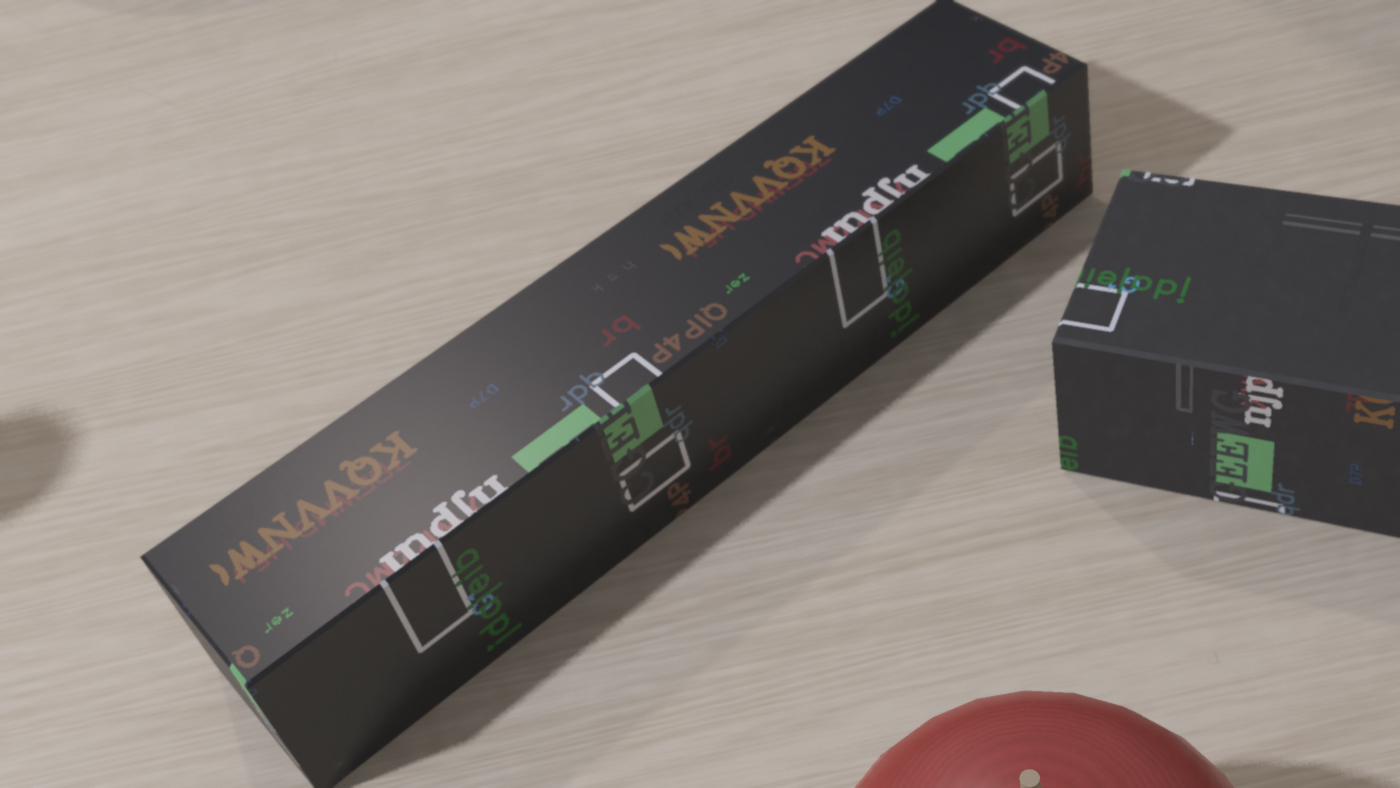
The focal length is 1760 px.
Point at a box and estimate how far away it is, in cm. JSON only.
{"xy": [624, 385], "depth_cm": 32.7}
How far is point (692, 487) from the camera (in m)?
0.349
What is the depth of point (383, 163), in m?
0.450
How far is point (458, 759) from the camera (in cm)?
32.3
